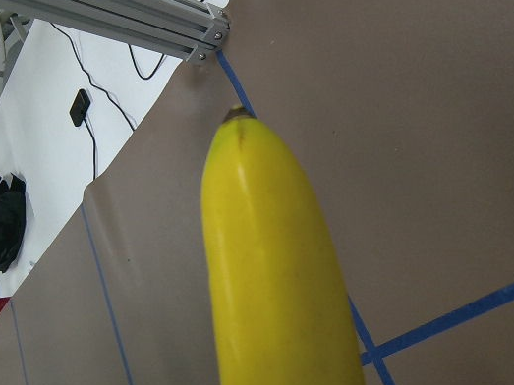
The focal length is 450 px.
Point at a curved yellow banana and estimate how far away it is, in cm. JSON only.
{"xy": [287, 347], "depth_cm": 12.0}
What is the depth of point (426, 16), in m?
0.364
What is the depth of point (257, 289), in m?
0.127
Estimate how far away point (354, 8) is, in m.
0.410
